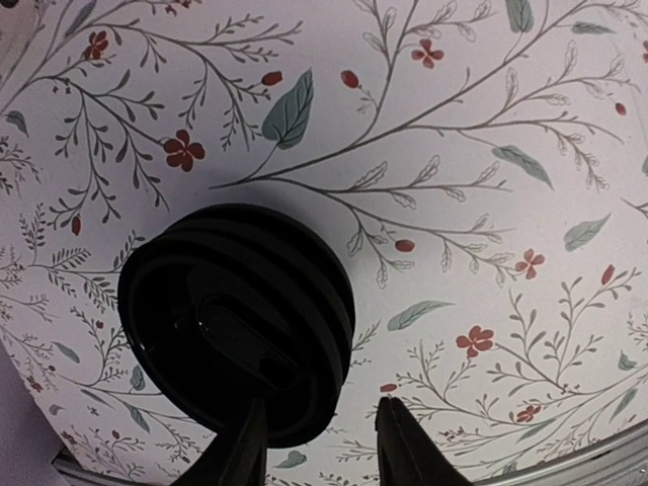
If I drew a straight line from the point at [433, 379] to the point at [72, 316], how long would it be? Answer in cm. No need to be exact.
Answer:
22cm
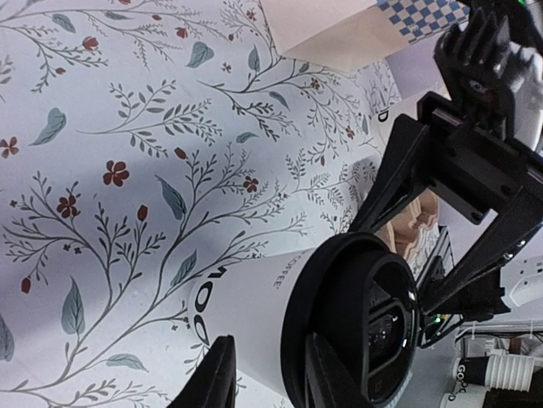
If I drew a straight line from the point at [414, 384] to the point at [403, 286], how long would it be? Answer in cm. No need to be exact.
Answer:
42cm
